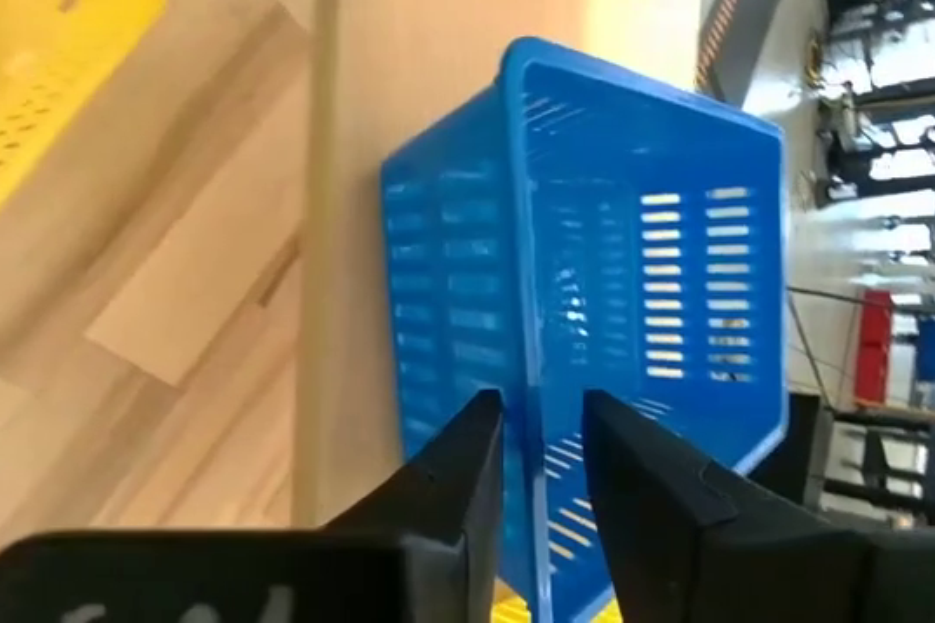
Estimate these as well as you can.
Robot, how far forward along the gripper's pointing direction is the yellow basket at 37,47 from your fingertips (centimeters)? 12.8 cm along the approach axis.
How far away from the fingertips is the blue basket at 582,197 (centimeters)? Estimated at 11.9 cm.
Lateral shift needed to align the end effector with the yellow basket at 37,47 (centimeters)? My estimate is 17.7 cm to the left.
up or down in the cam view to aim at the yellow basket at 37,47 Nudge it up.
